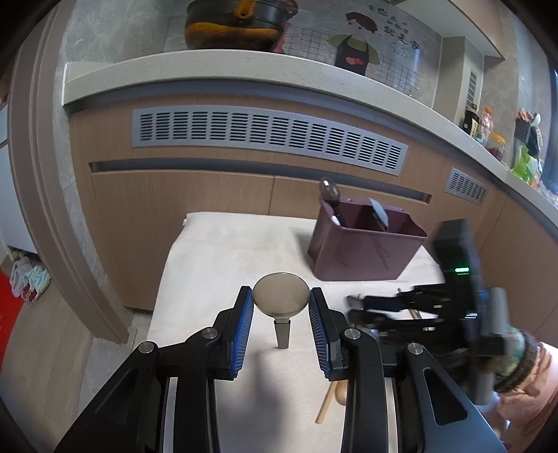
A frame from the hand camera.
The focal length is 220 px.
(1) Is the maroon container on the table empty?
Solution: No, there are utensils in it.
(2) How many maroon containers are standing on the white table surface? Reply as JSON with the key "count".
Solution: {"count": 1}
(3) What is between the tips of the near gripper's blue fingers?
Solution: a round, light wood-coloured disc
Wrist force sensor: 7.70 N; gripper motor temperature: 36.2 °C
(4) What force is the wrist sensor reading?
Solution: 7.70 N
(5) Estimate the distance between the camera and the spot at (168, 314). Answer in cm. Digits only.
Solution: 23.6
(6) Under 20 cm from the camera, the cloth-covered table at pixel (216, 265)? Reply YES or NO.
Solution: NO
